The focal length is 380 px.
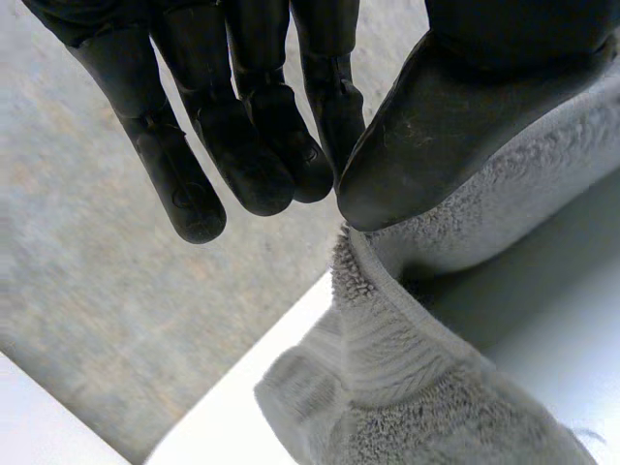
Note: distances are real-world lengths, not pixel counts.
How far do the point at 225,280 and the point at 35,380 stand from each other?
287 millimetres

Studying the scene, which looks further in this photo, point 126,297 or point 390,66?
point 390,66

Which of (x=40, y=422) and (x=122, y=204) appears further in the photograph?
(x=122, y=204)

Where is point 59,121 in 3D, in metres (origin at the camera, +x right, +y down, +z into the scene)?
(-0.356, -0.162, 0.534)

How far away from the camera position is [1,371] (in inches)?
18.67

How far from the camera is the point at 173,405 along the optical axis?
1.870 ft

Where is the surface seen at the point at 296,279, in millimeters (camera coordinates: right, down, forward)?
(-23, 73, 636)

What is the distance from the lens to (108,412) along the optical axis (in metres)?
0.544

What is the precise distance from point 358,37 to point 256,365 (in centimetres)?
59.1

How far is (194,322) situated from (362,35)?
58.1 cm

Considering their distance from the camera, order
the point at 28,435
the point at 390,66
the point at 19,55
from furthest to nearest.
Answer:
1. the point at 390,66
2. the point at 19,55
3. the point at 28,435

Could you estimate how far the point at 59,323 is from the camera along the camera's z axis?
20.79 inches

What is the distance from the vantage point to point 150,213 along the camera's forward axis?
1.867 ft

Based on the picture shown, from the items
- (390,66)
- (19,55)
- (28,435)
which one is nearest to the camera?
(28,435)

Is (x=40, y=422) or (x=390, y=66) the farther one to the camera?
(x=390, y=66)

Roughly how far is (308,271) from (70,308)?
356 millimetres

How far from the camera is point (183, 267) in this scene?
582mm

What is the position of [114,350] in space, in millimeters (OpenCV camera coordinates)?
(-285, 167, 549)

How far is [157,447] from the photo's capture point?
0.552 metres

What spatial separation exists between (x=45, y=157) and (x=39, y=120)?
5.2 cm

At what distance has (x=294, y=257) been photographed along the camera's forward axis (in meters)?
0.637

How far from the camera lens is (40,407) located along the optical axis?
47.6 centimetres

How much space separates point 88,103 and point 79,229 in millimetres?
183
